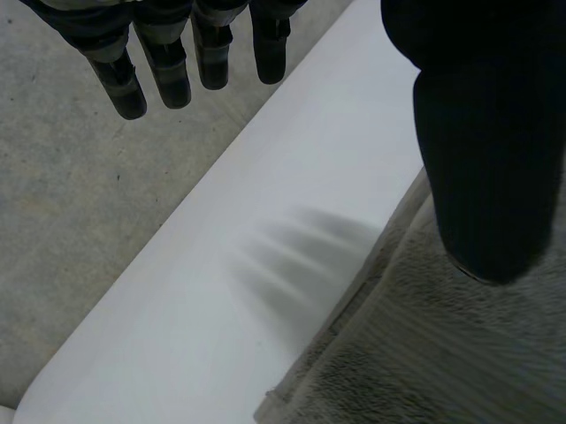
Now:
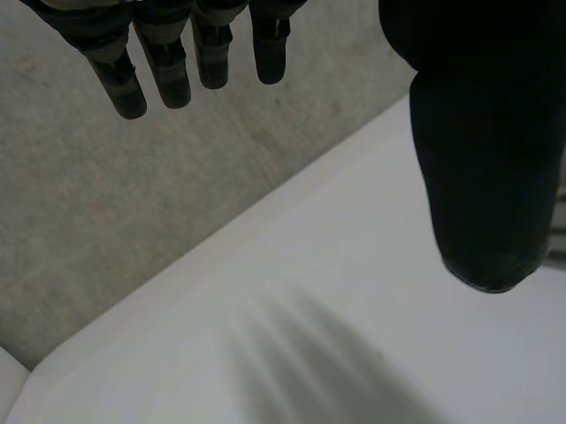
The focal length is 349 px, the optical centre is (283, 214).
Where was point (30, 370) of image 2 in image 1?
[14, 407]
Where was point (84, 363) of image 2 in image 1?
[74, 391]
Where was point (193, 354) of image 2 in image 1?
[210, 360]
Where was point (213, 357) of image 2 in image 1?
[241, 360]
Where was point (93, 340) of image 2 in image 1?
[78, 358]
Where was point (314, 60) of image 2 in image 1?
out of view
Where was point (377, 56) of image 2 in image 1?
out of view
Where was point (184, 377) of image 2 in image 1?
[209, 396]
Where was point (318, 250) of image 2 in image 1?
[335, 184]
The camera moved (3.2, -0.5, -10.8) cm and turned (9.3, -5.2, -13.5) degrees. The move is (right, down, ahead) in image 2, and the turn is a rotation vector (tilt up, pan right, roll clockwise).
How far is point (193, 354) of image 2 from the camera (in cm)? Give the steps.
Match in image 1: (210, 360)
Lens distortion: small
Corrected for the turn = (210, 360) rotated by (-9.3, 5.2, 13.5) degrees = (197, 408)
Shift in y = 408 − 354 = 54 px
Pixels from centre = 408 − 214 = 194 px
Depth = (focal length × move down − pixels from centre × move ahead) ÷ shift = (349 × (-0.5) − 194 × (-10.8)) ÷ 54 = (-174.5 − (-2095.2)) ÷ 54 = 1920.7 ÷ 54 = 35.6 cm
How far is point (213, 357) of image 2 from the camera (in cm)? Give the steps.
Match in image 1: (241, 360)
Lens distortion: small
Corrected for the turn = (241, 360) rotated by (-9.3, 5.2, 13.5) degrees = (228, 418)
Shift in y = 418 − 357 = 61 px
Pixels from centre = 418 − 214 = 204 px
Depth = (focal length × move down − pixels from centre × move ahead) ÷ shift = (349 × (-0.5) − 204 × (-10.8)) ÷ 61 = (-174.5 − (-2203.2)) ÷ 61 = 2028.7 ÷ 61 = 33.3 cm
